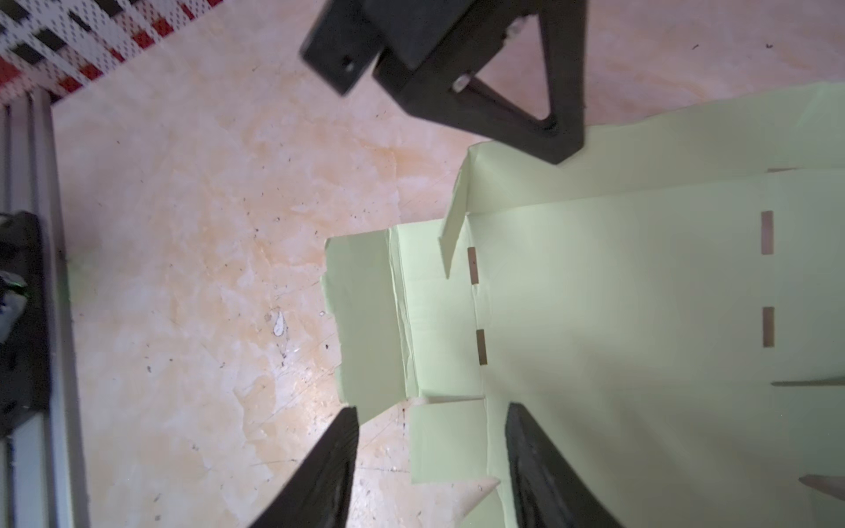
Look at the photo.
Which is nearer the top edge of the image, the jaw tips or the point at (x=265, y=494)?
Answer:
The jaw tips.
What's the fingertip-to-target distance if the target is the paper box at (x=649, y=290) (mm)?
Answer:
140 mm.
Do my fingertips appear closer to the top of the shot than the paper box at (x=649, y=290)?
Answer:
No.
